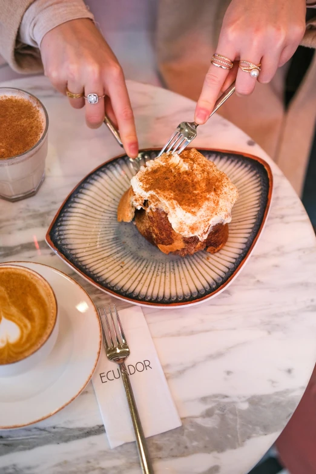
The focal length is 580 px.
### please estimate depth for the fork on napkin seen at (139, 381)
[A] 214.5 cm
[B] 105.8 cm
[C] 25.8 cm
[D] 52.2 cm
D

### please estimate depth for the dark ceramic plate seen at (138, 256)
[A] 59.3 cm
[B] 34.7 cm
A

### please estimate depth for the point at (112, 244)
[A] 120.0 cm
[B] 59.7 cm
B

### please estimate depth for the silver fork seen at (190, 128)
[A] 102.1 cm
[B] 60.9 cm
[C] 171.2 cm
B

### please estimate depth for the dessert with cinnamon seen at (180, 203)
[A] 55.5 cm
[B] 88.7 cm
A

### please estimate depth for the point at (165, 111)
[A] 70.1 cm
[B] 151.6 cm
A

